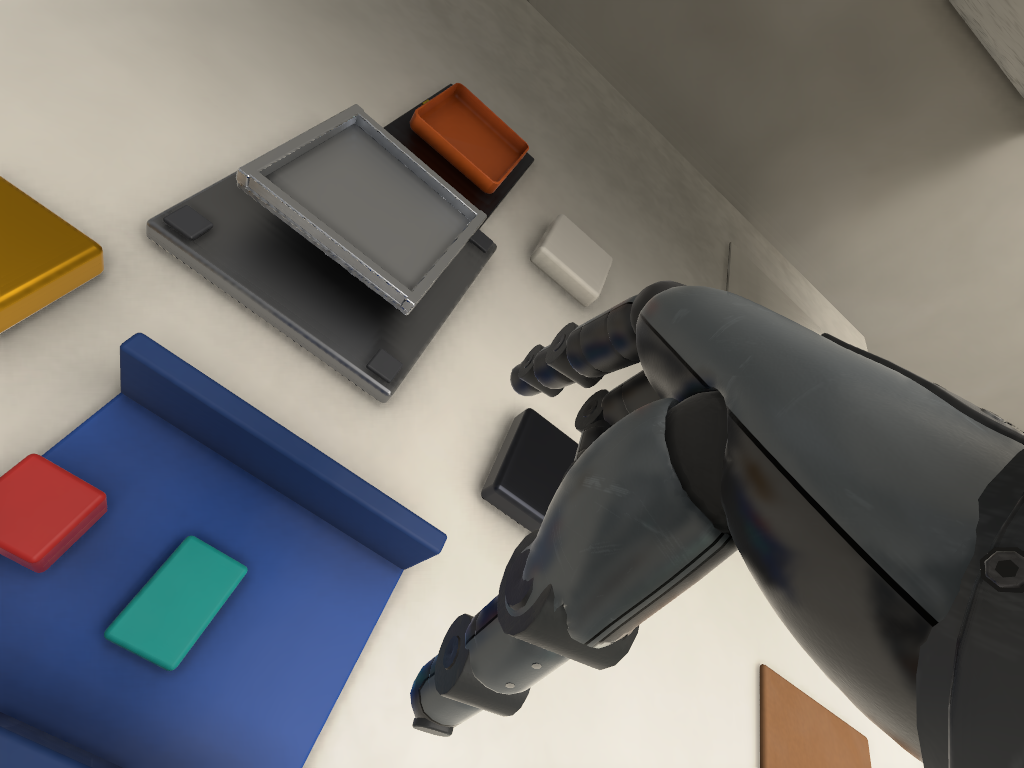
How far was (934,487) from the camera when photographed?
53mm

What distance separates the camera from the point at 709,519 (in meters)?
0.083

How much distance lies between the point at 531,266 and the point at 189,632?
1.653 ft

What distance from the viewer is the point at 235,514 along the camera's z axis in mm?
322

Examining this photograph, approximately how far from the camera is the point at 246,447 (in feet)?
1.011

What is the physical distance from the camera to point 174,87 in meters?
0.458

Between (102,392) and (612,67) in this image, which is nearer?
(102,392)

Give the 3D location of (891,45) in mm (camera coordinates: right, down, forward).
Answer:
(785, -700, 1037)

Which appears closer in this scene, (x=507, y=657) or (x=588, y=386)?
(x=507, y=657)

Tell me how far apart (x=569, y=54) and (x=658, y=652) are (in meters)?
1.106

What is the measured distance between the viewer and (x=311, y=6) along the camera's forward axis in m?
0.629

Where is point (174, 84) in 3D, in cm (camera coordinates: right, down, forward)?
(-30.9, -27.4, 46.0)

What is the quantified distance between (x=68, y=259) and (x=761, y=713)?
69.6 centimetres

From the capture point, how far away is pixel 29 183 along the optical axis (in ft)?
1.157

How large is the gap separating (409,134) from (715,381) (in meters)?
0.629

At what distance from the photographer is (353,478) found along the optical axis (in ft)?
1.027

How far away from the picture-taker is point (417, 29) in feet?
2.456

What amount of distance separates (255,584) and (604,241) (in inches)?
25.54

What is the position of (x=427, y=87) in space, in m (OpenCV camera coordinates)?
(-0.117, -0.409, 0.692)

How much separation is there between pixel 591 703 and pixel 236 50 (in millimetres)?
712

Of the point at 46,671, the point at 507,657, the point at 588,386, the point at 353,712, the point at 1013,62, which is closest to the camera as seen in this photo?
the point at 507,657

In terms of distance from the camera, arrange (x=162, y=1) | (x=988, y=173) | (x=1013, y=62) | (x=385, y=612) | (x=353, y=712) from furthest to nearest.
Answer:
(x=988, y=173), (x=1013, y=62), (x=162, y=1), (x=385, y=612), (x=353, y=712)

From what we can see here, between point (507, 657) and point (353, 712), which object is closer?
point (507, 657)
